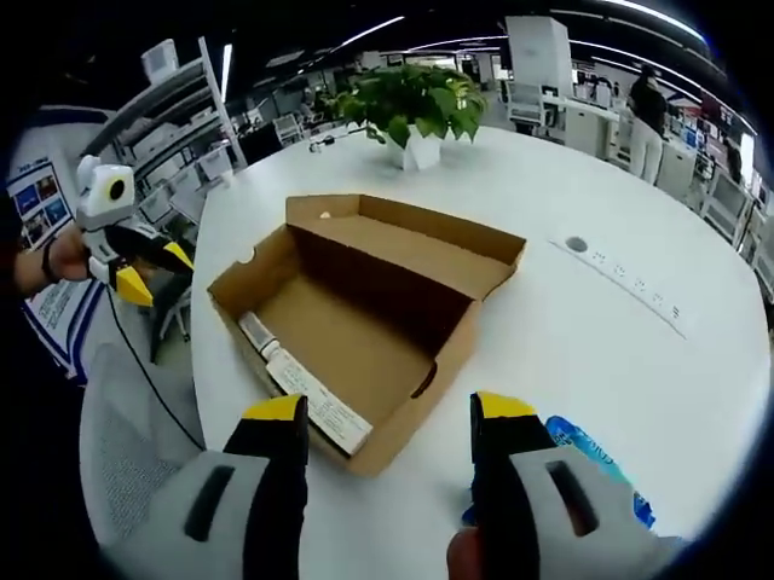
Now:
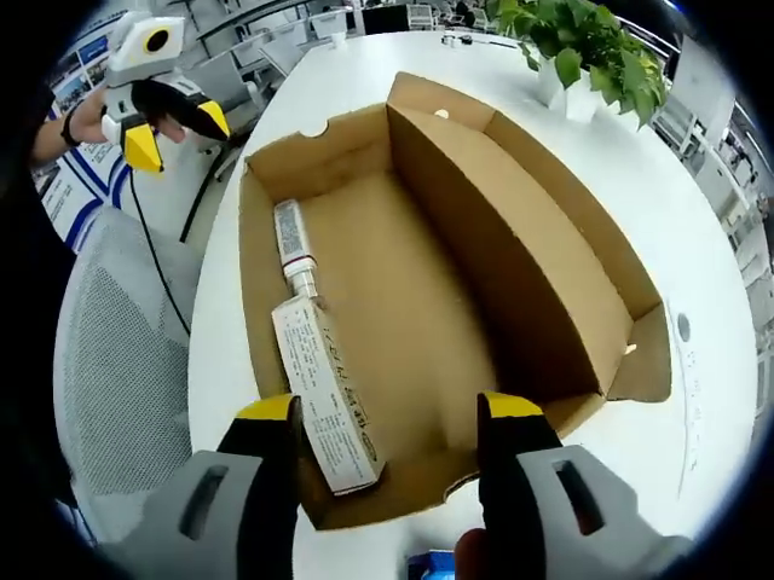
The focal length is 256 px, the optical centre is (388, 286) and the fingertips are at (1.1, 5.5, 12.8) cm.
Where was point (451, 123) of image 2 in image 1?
[334, 219]
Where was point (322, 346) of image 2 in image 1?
[303, 368]
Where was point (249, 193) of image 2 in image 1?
[222, 310]
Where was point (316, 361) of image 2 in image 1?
[303, 378]
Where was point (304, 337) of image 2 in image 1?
[291, 369]
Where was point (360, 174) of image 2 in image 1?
[289, 276]
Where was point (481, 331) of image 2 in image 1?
[404, 334]
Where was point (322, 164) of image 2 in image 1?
[262, 278]
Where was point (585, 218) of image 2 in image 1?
[446, 230]
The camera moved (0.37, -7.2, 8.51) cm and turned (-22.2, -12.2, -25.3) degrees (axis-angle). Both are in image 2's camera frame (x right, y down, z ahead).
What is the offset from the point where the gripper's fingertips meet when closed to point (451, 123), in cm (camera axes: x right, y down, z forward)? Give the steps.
Same point in image 1: (334, 219)
Lens distortion: too large to triangulate
Estimated depth ≈ 23.5 cm
Right of the camera ≈ 7.0 cm
Down from the camera ≈ -18.0 cm
Offset = (right, down, depth) − fingertips = (7.0, -18.0, 23.5) − (1.1, 5.5, 12.8) = (5.9, -23.5, 10.7) cm
Would closing now pinch that exact spot? no
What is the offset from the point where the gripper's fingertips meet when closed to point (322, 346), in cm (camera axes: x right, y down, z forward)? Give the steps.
Same point in image 1: (303, 368)
Lens distortion: small
Without the rotation = (303, 368) rotated by (22.2, 12.2, 25.3) degrees = (357, 238)
Disparity in y = 238 − 346 = -108 px
Pixels from centre = 238 − 286 = -48 px
Depth = (focal length × move down − pixels from centre × move ahead) / disparity = (256 × (-7.2) − (-48) × 8.51) / (-108) = (-1843.2 − (-408.48)) / (-108) = -1434.72 / (-108) = 13.3 cm
Right of the camera = (x − centre x) × depth / focal length = (322 − 388) × 13.3 / 256 = -3.4 cm
Down from the camera = (y − centre y) × depth / focal length = (346 − 286) × 13.3 / 256 = 3.1 cm
Offset = (right, down, depth) − fingertips = (-3.4, 3.1, 13.3) − (1.1, 5.5, 12.8) = (-4.5, -2.4, 0.5) cm
Would closing now pinch that exact spot? no
